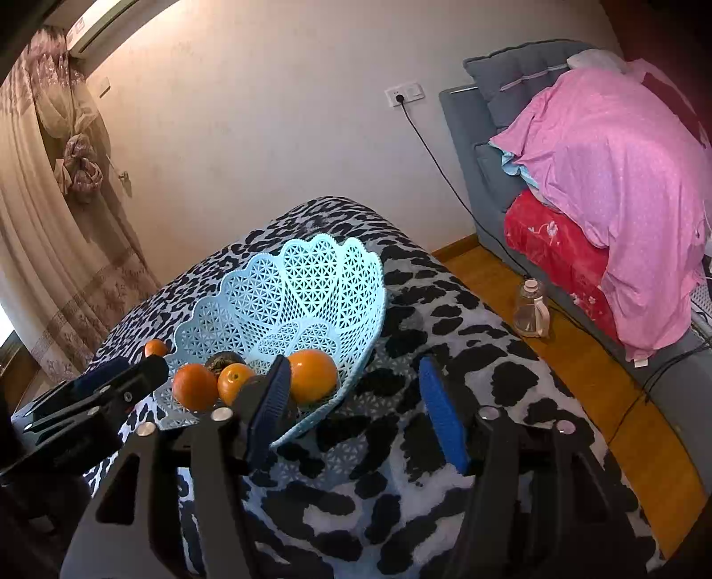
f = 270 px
closer to camera: the spot at pixel (557,389) or the spot at pixel (142,296)? spot at pixel (557,389)
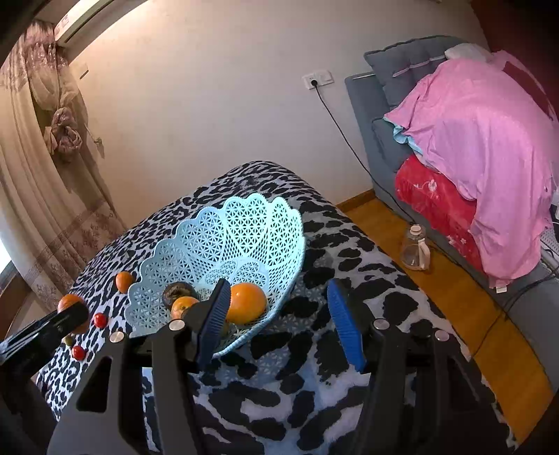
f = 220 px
closer to camera: the spot at pixel (297,125) or the spot at pixel (209,278)? spot at pixel (209,278)
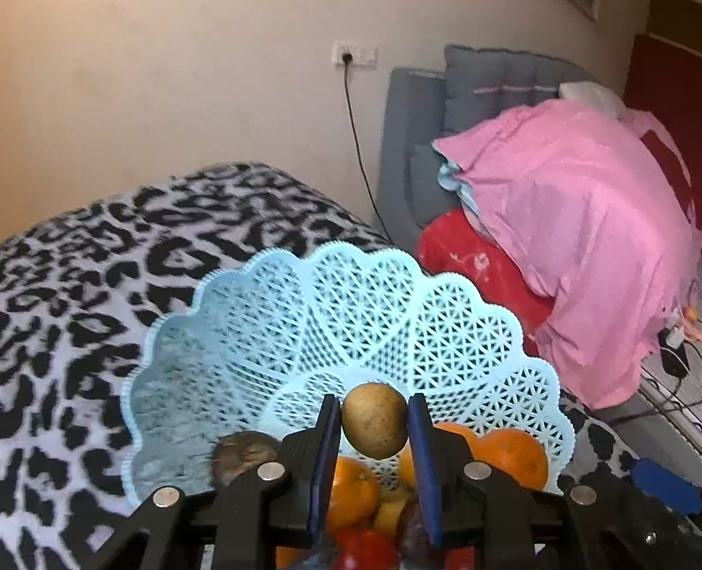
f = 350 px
closer to camera: the spot at pixel (187,280) or the spot at pixel (362,290)? spot at pixel (362,290)
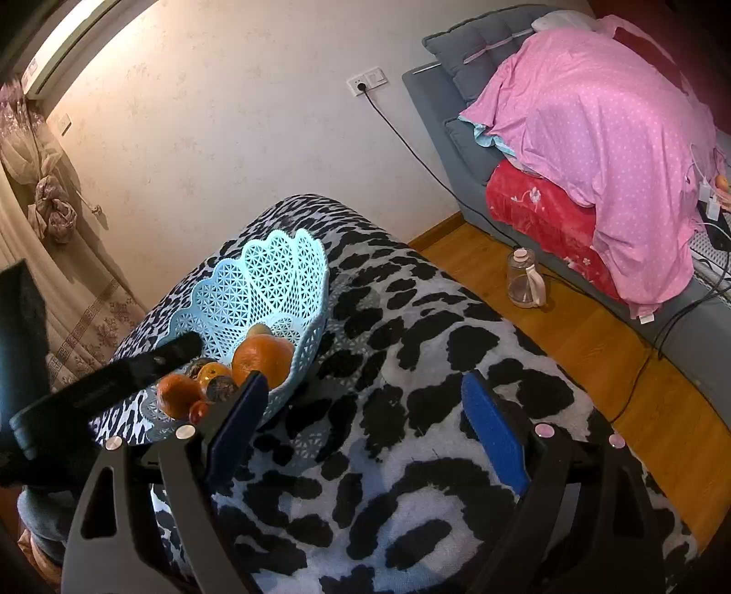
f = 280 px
closer to camera: the spot at pixel (441,119) or the spot at pixel (351,289)? spot at pixel (351,289)
